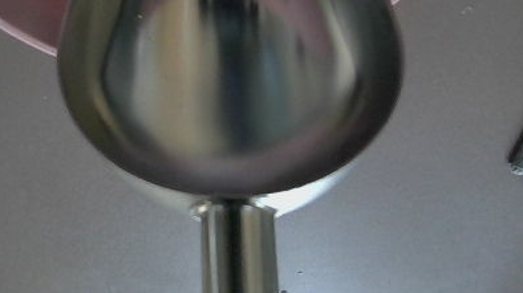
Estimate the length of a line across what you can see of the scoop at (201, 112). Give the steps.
Real span ≈ 7.6 cm
Edges: (59, 63), (347, 164)
Span in the image = √((347 - 59)² + (164 - 63)²) = 305 px
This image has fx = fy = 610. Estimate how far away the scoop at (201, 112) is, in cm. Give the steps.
Distance from the camera = focal length × real span / span in the image = 610 × 7.6 / 305 = 15.2 cm
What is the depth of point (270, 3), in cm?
15.0
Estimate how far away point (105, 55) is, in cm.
15.3
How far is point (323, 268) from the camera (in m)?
0.439
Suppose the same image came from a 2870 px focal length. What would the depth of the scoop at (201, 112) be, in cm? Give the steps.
Distance from the camera = focal length × real span / span in the image = 2870 × 7.6 / 305 = 71.5 cm
